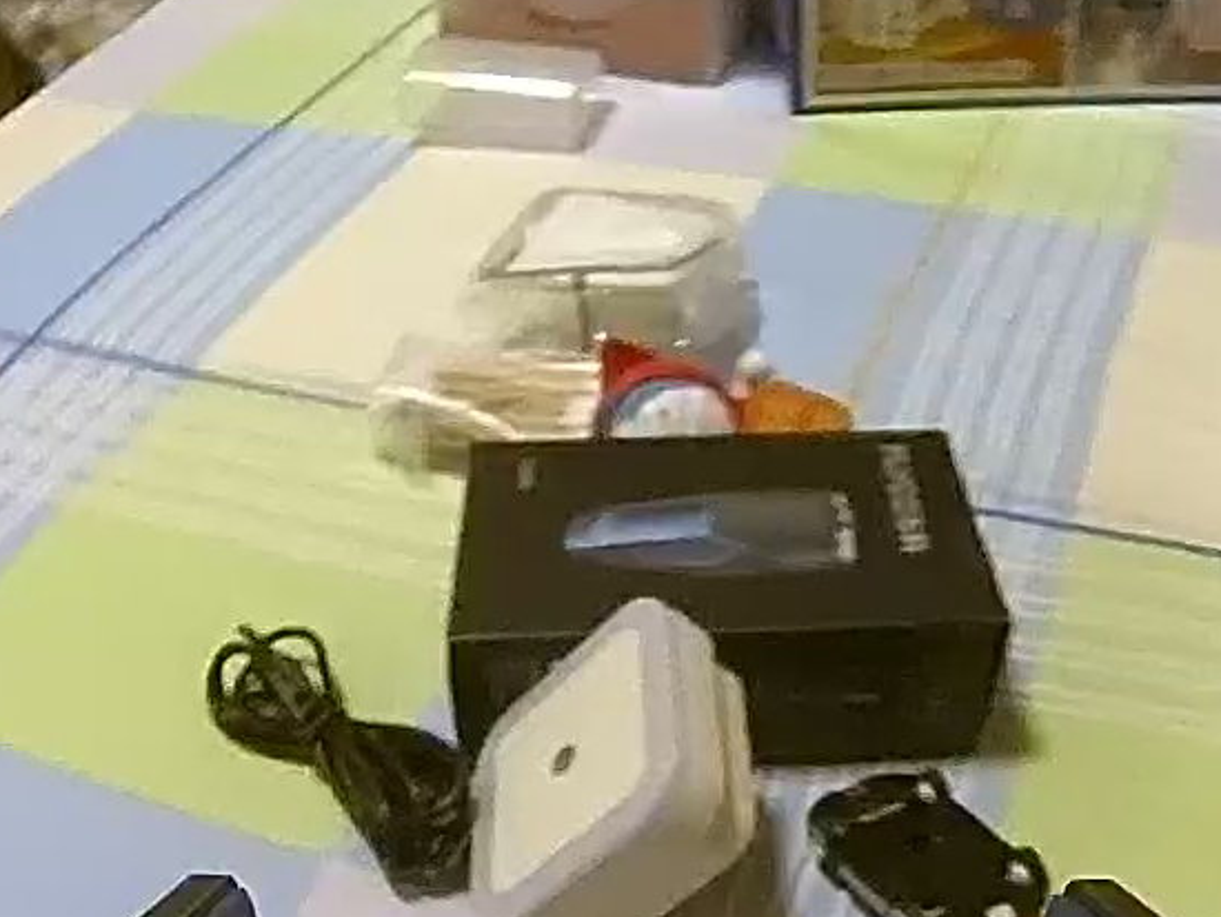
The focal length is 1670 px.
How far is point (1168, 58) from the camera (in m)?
0.650
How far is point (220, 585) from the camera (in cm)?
45.4
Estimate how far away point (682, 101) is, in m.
0.677
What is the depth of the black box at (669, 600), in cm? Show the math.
Real size ≈ 12.4 cm
Edge pixels: (452, 605), (998, 594)
Size in the image = √((998 - 452)² + (605 - 594)²) = 546 px
Depth = focal length · real size / size in the image = 1670 · 12.4 / 546 = 37.9 cm
